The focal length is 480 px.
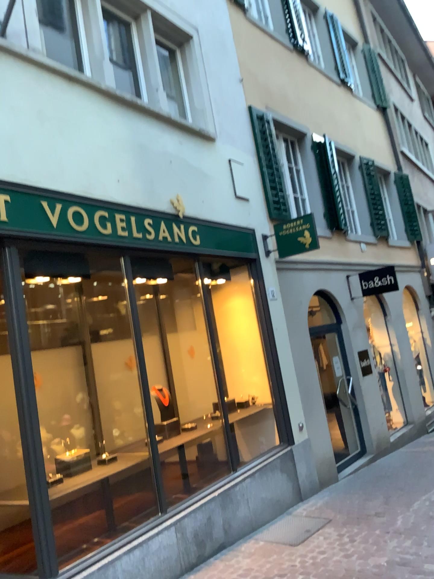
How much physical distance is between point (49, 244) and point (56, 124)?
3.30ft

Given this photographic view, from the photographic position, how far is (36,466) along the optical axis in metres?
3.14

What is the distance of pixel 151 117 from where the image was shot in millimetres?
4902

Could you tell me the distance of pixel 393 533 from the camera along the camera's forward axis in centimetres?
418

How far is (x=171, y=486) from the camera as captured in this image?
4.47m

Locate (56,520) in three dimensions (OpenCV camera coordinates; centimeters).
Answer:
(-125, 186, 381)

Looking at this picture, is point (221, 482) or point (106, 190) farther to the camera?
point (221, 482)

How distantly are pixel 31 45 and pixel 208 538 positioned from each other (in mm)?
4384

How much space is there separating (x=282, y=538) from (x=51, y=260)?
323 cm

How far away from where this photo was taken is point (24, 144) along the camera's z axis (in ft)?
11.6

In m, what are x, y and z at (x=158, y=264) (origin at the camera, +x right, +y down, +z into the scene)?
(-0.57, -0.18, 4.77)

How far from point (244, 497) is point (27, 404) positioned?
261 centimetres

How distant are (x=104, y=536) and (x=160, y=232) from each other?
266cm

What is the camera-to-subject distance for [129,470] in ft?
13.3

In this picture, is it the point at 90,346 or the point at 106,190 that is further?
the point at 90,346

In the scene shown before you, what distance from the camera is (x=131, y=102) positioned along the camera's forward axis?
470cm

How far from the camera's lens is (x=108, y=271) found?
4.19 meters

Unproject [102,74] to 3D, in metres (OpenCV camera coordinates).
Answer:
(-1.05, -1.92, 4.47)

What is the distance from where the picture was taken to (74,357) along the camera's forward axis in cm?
450

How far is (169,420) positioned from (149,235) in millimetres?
1832
